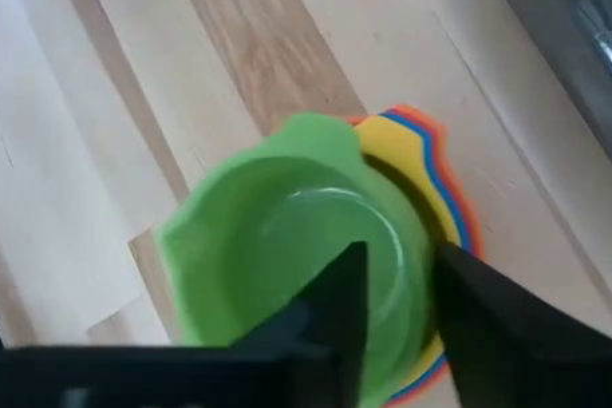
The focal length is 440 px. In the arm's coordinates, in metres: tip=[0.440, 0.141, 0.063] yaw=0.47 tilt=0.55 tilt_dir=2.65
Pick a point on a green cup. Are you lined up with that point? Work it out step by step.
Green cup: at (279, 258)
Where the gripper would land: (404, 262)
Gap right in the image ≈ -0.039 m
Gap up in the image ≈ -0.002 m
Image right, in the arm's axes = (cos(yaw), sin(yaw)) = (cos(0.47), sin(0.47)) = (0.892, 0.453)
Image up, in the arm's axes = (-sin(yaw), cos(yaw)) = (-0.453, 0.892)
Move = gap right × image right + gap up × image up = -0.039 × (0.892, 0.453) + (-0.002) × (-0.453, 0.892) = (-0.034, -0.019) m
Goal = tip + move = (0.440, 0.141) + (-0.034, -0.019) = (0.406, 0.122) m
Length of the move = √((-0.034)² + (-0.019)²) = 0.039 m
Lined up (within 0.02 m)? 0.039 ≥ 0.02, so no
